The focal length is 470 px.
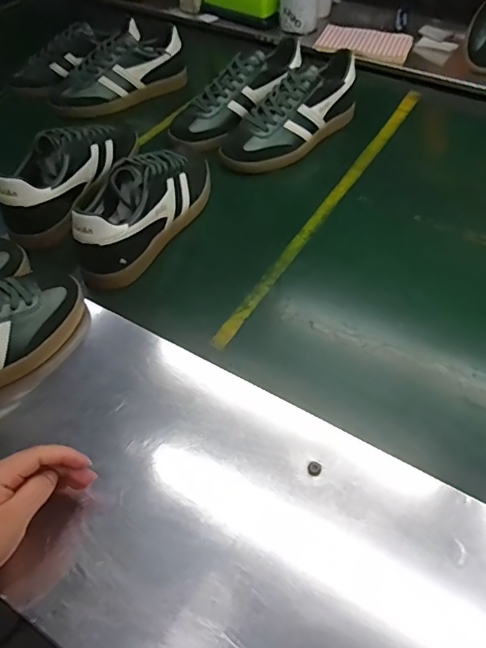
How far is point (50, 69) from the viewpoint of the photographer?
0.88 m

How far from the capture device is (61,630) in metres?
0.35

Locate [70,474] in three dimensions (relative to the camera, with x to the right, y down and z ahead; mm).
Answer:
(-139, 122, 383)

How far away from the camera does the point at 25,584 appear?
37.4 cm

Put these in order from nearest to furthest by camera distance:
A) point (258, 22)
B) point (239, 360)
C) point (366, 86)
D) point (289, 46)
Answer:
1. point (239, 360)
2. point (289, 46)
3. point (366, 86)
4. point (258, 22)

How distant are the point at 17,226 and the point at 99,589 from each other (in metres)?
0.44

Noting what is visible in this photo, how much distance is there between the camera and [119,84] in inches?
33.77

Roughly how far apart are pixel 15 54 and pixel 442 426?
1.47 metres

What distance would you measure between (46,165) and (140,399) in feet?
1.24

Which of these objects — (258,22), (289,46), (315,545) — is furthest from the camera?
(258,22)

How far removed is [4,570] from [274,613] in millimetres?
216

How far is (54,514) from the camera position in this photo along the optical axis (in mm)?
404

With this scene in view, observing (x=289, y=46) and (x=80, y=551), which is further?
(x=289, y=46)

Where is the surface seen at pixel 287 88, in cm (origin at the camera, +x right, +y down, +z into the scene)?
(6.9, -37.0, 74.5)

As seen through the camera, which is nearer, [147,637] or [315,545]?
[147,637]

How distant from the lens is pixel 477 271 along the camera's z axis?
2.198 feet

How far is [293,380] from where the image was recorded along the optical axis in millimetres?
531

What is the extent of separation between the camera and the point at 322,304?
1.976 feet

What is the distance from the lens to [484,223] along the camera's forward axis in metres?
1.19

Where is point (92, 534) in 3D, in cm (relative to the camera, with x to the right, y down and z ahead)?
(-12.5, 17.5, 39.5)

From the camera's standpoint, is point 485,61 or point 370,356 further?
point 485,61

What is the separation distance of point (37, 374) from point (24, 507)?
0.18m

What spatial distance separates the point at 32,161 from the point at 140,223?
0.19 metres
